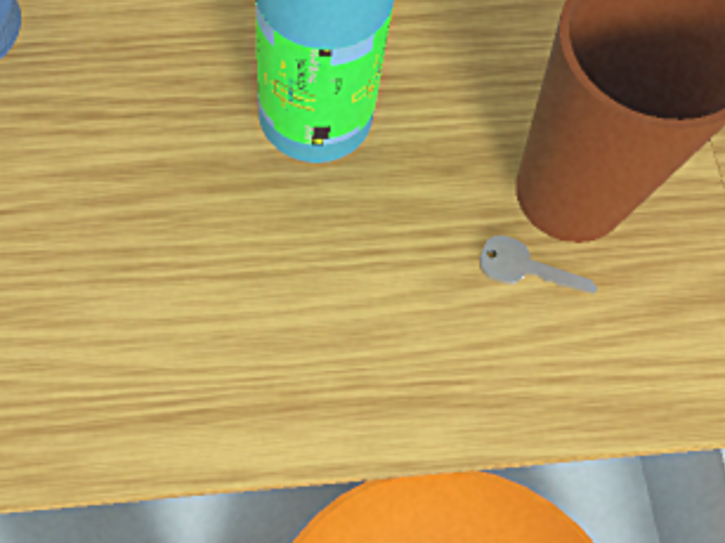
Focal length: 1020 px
Is the key at pixel <520, 263> nearer the camera than the bottle at pixel <324, 3>, or is it the reverse? bottle
Is point <294, 220> more than 30 cm from where the picture was taken? Yep
What is the depth value of point <260, 246>, in cm? Number only. 40.9
I'd like the distance from the camera to point <723, 227>. Report lengths in cm. Number only. 42.9
What's the distance to point <183, 46> from the camera position, in cm? Number only. 44.2
